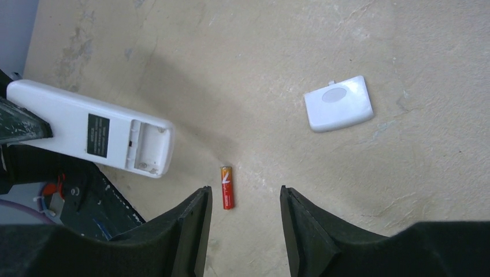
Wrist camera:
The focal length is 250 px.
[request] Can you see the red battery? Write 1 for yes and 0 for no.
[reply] 1
